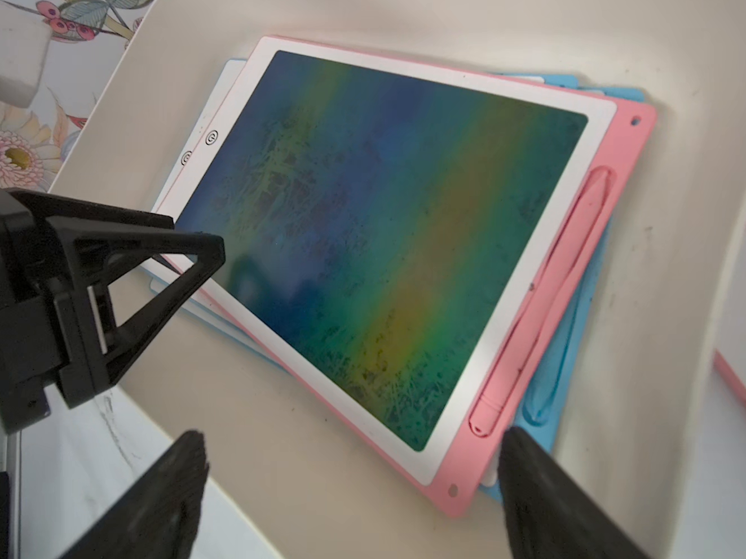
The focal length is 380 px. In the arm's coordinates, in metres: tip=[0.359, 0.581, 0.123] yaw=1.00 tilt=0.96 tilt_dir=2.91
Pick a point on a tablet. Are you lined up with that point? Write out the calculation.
Tablet: at (385, 181)
Where the gripper would land if lowered vertically: (429, 447)
Error right in the picture ≈ -0.010 m
Error up in the picture ≈ 0.118 m
Picture right, in the arm's axes = (cos(yaw), sin(yaw)) = (cos(1.00), sin(1.00)) = (0.540, 0.841)
Picture up, in the arm's axes = (-sin(yaw), cos(yaw)) = (-0.841, 0.540)
Move = error right * picture right + error up * picture up = -0.010 * (0.540, 0.841) + 0.118 * (-0.841, 0.540) = (-0.105, 0.055) m
Target = tip + move = (0.359, 0.581) + (-0.105, 0.055) = (0.254, 0.636) m
Length of the move = sqrt((-0.105)^2 + 0.055^2) = 0.119 m
Lined up (within 0.02 m)? 0.119 >= 0.02, so no
